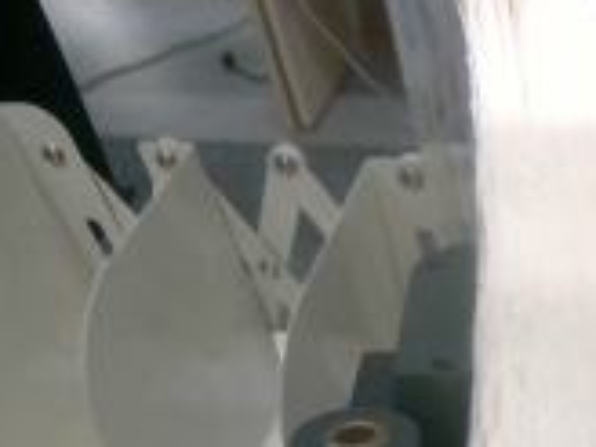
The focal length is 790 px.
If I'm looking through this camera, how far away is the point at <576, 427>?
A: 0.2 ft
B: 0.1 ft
A: 0.2 ft
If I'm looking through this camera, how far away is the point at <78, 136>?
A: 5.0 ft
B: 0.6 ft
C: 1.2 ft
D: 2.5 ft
A: 5.0 ft
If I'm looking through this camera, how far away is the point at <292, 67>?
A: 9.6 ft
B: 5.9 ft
B: 5.9 ft
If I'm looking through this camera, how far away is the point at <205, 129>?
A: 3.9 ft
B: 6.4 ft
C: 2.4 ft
B: 6.4 ft
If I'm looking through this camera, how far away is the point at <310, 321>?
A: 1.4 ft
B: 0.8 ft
B: 0.8 ft
